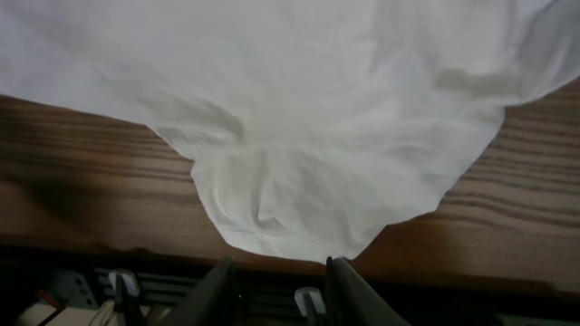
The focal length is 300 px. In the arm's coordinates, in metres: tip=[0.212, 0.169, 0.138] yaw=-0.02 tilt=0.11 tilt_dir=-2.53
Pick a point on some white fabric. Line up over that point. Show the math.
White fabric: pixel (329, 100)
Going straight down, the gripper lands at: (305, 116)
Error right in the picture ≈ 0.017 m
Error up in the picture ≈ 0.013 m
Picture right, in the arm's axes = (cos(yaw), sin(yaw)) = (cos(-0.02), sin(-0.02)) = (1.000, -0.020)
Picture up, in the arm's axes = (-sin(yaw), cos(yaw)) = (0.020, 1.000)
Move = error right * picture right + error up * picture up = 0.017 * (1.000, -0.020) + 0.013 * (0.020, 1.000) = (0.017, 0.013) m
Target = tip + move = (0.212, 0.169) + (0.017, 0.013) = (0.229, 0.182) m
Distance to move = sqrt(0.017^2 + 0.013^2) = 0.021 m
Lined up before moving (within 0.02 m)? 0.021 >= 0.02, so no
